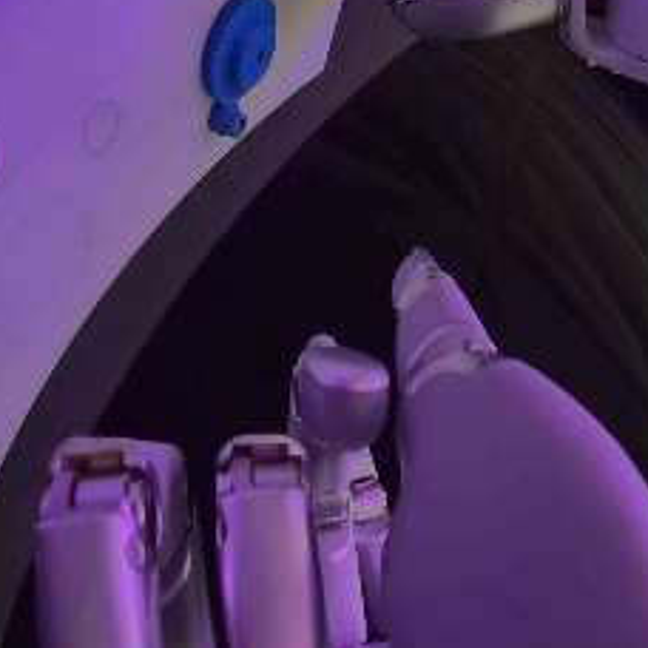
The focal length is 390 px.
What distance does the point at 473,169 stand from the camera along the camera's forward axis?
924mm

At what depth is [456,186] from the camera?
0.867 m

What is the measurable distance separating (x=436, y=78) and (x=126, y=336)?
3.543ft

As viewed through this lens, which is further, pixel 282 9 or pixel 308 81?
pixel 308 81

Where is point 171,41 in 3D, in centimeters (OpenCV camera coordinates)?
(-8.4, -11.9, 18.3)

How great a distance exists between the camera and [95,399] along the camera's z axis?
28.3 centimetres

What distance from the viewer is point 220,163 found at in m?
0.324

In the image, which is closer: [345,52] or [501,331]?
[345,52]

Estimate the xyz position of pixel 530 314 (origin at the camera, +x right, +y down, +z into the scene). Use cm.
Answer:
(46.8, -3.1, 79.5)

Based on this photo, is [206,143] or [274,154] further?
[274,154]

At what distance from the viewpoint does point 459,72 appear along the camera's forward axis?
1.145 metres

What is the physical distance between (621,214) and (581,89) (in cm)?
83.2

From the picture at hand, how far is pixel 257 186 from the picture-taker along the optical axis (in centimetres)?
41.5

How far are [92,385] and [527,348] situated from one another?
0.780 metres

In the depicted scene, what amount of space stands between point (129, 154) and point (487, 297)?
28.40 inches

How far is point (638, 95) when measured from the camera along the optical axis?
6.716 feet

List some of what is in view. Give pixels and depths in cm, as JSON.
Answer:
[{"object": "gear", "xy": [234, 44], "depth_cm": 21.2}]

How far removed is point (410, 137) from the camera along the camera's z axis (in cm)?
87.4
